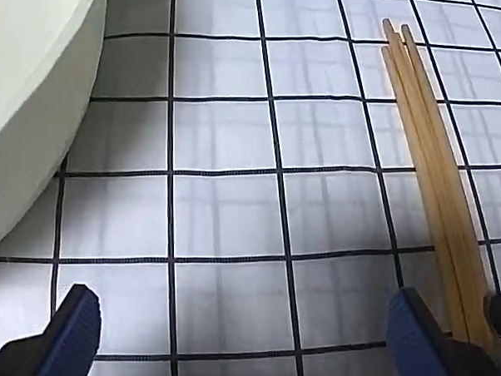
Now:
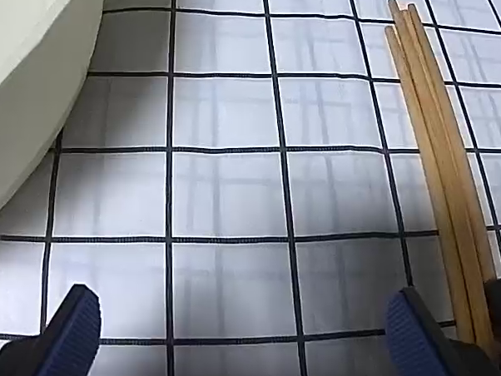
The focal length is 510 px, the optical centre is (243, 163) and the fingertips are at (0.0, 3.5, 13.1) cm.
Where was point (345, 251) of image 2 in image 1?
[340, 268]
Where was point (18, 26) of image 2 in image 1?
[26, 54]
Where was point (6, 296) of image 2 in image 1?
[15, 316]
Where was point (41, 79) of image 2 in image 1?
[51, 107]
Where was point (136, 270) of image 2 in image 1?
[140, 290]
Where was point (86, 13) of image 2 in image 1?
[91, 41]
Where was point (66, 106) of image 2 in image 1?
[72, 132]
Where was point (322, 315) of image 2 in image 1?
[318, 330]
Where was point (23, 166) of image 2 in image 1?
[31, 191]
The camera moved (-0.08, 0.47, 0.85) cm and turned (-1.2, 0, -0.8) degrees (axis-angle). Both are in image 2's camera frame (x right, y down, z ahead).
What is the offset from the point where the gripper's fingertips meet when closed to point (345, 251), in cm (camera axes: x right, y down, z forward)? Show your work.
Match in image 1: (340, 268)
Lens distortion: small
Without the rotation = (340, 268) rotated by (1.2, 0, 0.8) degrees = (338, 258)
Disparity in x = 338 − 345 = -7 px, too small to triangulate
Estimated depth ≈ 19.7 cm
Right of the camera = (x − centre x) × depth / focal length = (345 − 243) × 19.7 / 510 = 3.9 cm
Down from the camera = (y − centre y) × depth / focal length = (251 − 163) × 19.7 / 510 = 3.4 cm
Offset = (right, down, depth) − fingertips = (3.9, 3.4, 19.7) − (0.0, 3.5, 13.1) = (3.9, -0.1, 6.6) cm
Would closing now pinch that exact spot? no
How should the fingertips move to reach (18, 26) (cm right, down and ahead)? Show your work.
Match in image 1: (26, 54)
Lens distortion: too large to triangulate
Estimated depth ≈ 20.6 cm
Right of the camera ≈ -10.0 cm
Down from the camera ≈ -6.1 cm
Offset = (right, down, depth) − fingertips = (-10.0, -6.1, 20.6) − (0.0, 3.5, 13.1) = (-10.0, -9.6, 7.5) cm
Would closing now pinch that exact spot? no
